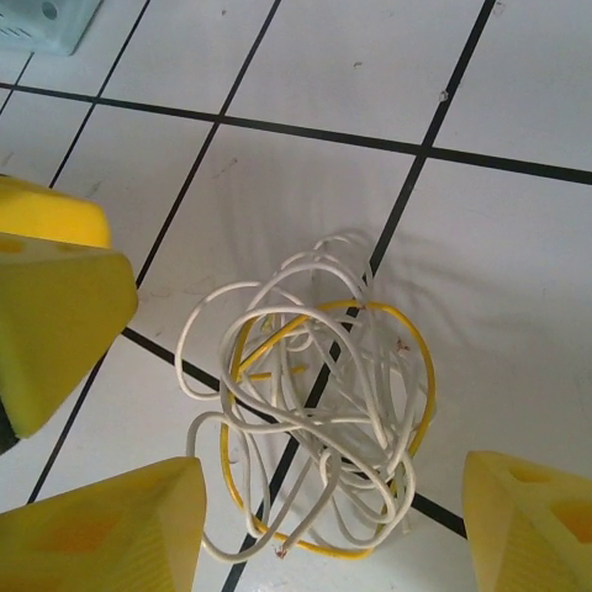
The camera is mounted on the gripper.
What is the separation between the fingertips and the white basket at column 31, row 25? I need it in m. Use a full sentence.

The Euclidean distance from the gripper fingertips to the white basket is 0.310 m.

